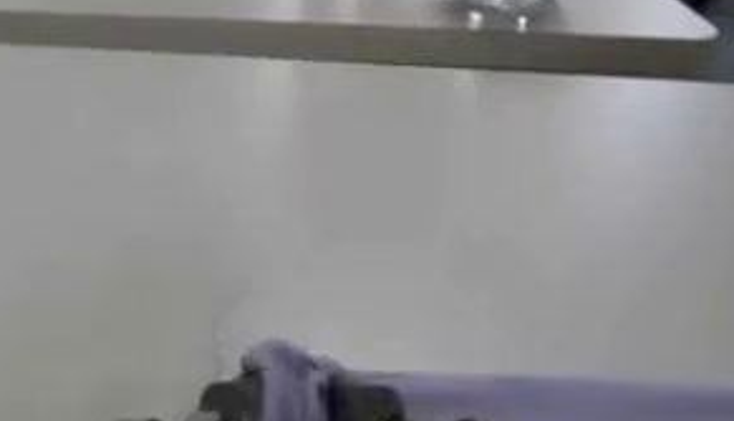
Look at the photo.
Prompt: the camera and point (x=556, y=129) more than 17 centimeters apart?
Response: yep

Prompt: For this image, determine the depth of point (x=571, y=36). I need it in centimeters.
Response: 48.7 centimeters

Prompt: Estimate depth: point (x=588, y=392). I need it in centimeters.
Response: 24.9 centimeters

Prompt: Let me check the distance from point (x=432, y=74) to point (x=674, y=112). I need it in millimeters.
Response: 117 millimeters

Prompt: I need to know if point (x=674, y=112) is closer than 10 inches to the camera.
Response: nope

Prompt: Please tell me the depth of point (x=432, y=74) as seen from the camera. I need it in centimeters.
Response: 42.6 centimeters

